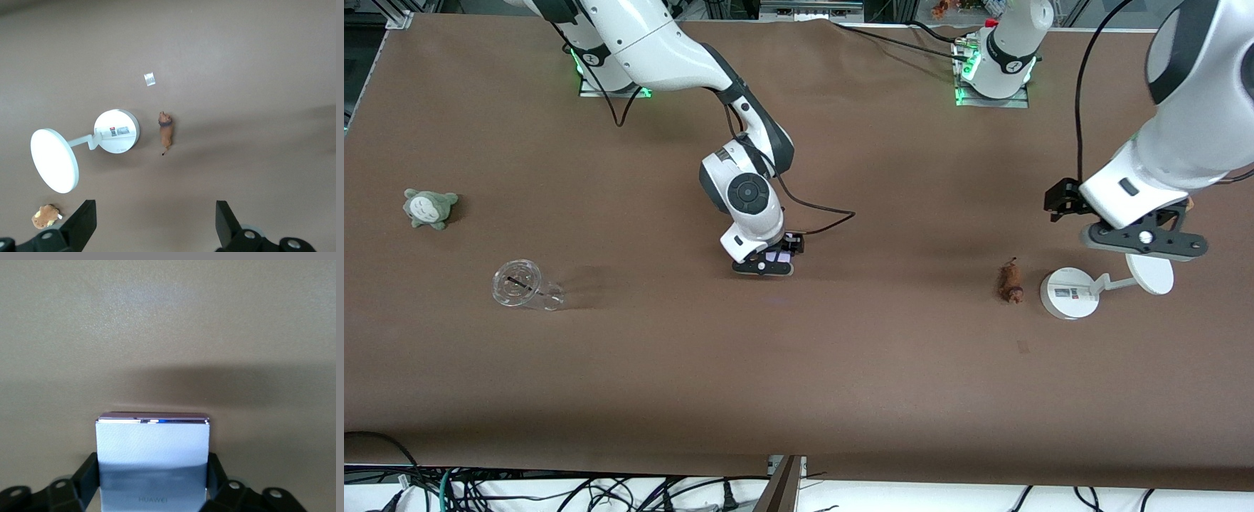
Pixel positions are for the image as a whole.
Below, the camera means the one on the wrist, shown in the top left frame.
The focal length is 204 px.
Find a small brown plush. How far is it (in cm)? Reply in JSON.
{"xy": [46, 215], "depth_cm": 62.7}
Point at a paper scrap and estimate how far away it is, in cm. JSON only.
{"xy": [150, 79], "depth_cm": 53.8}
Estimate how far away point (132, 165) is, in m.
0.588
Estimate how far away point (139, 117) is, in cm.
56.1
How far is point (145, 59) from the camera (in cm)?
53.0
